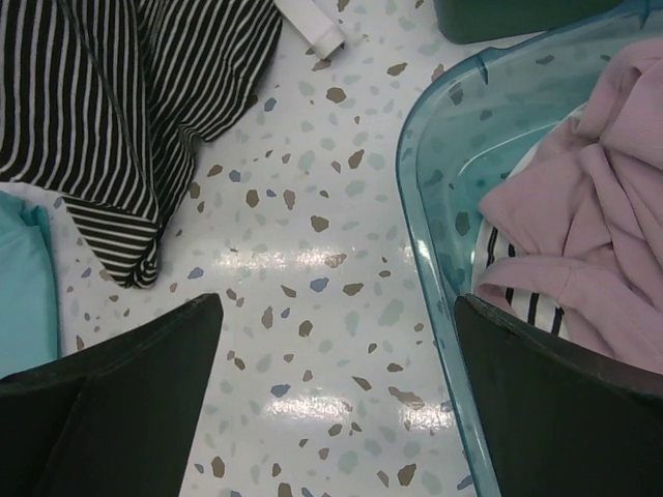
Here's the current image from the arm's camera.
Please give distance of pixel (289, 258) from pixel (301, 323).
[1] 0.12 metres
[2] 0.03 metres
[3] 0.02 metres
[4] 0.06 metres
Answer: [4] 0.06 metres
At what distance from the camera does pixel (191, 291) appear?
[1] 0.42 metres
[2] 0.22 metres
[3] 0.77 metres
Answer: [1] 0.42 metres
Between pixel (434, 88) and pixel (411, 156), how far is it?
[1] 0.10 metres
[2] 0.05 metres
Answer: [2] 0.05 metres
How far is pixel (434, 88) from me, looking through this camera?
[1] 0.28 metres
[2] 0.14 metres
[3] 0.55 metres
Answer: [1] 0.28 metres
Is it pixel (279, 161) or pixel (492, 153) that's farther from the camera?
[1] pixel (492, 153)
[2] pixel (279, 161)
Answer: [2] pixel (279, 161)
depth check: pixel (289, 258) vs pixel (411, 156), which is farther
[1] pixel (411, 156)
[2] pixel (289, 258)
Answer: [2] pixel (289, 258)
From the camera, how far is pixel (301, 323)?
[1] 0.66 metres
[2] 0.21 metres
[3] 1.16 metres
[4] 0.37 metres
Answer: [4] 0.37 metres
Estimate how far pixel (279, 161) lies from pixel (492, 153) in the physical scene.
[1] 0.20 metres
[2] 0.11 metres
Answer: [1] 0.20 metres
